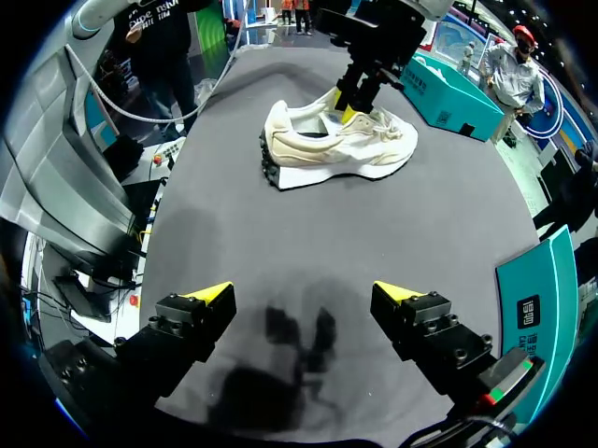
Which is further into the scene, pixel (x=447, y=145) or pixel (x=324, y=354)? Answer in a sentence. From the camera's viewpoint, the farther of pixel (x=447, y=145) and pixel (x=324, y=354) is pixel (x=447, y=145).
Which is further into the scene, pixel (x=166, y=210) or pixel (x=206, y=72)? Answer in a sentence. From the camera's viewpoint, the farther of pixel (x=166, y=210) and pixel (x=206, y=72) is pixel (x=206, y=72).
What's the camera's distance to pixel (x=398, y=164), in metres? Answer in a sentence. Relative to the camera, pixel (x=398, y=164) sits at a depth of 0.306 m.
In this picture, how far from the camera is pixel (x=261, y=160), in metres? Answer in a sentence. The distance from the camera to pixel (x=261, y=160) is 0.328 m.
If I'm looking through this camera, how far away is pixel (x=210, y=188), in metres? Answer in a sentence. Pixel (x=210, y=188) sits 0.298 m from the camera.
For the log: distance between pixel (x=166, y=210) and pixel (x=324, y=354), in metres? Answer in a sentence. The real-world distance between pixel (x=166, y=210) and pixel (x=324, y=354) is approximately 0.318 m.
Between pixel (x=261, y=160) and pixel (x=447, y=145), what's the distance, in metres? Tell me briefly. Straight-line distance, pixel (x=261, y=160) to pixel (x=447, y=145): 0.457 m.
